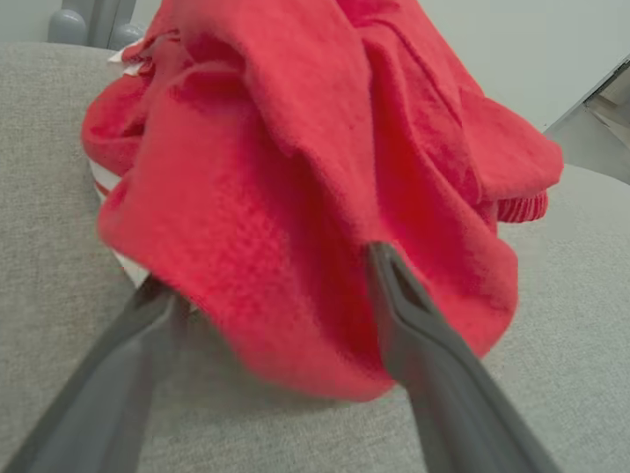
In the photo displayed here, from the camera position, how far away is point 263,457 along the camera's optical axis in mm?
139

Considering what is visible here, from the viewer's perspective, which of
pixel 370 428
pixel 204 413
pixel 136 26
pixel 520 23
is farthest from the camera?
pixel 520 23

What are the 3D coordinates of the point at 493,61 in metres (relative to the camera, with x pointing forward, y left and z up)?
(0.812, -0.310, 0.307)

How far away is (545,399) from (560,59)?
838mm

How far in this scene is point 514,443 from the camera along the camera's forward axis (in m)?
0.066

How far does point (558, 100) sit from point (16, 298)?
1.082 meters

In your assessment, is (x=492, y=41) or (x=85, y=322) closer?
(x=85, y=322)

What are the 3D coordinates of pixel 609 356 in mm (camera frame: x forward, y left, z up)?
(302, -192, -79)

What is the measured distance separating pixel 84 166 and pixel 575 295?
1.102 ft

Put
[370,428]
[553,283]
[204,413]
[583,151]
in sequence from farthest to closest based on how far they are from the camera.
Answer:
[583,151] → [553,283] → [370,428] → [204,413]

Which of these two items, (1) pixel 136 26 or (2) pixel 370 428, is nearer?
(2) pixel 370 428

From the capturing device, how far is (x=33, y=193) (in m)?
0.166

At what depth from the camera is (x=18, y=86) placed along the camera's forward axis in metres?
0.206

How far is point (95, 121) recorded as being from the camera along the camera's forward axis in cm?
15.5

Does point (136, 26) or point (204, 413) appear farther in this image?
point (136, 26)

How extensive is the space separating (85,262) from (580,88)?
42.77 inches

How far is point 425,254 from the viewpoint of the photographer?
5.94 inches

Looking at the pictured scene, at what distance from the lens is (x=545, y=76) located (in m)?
0.902

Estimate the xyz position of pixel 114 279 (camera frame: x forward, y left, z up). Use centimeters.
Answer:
(15.5, 7.5, -1.6)

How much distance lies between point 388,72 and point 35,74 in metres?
0.189

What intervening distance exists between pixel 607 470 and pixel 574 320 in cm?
11.0

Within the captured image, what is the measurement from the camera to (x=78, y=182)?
0.177 meters

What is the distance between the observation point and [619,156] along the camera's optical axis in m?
2.971
